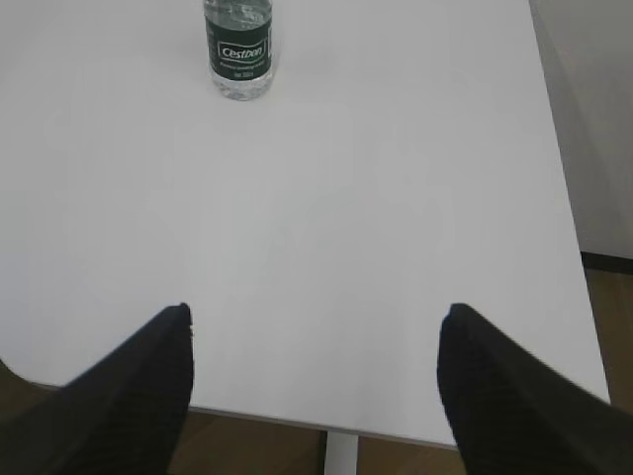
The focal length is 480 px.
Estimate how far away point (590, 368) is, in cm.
35.5
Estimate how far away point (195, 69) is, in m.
0.521
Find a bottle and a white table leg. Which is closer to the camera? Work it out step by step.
Bottle: pixel (238, 47), depth: about 44.0 cm
White table leg: pixel (341, 456), depth: about 95.2 cm
Comparison: 44.0 < 95.2
Answer: bottle
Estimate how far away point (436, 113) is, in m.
0.499
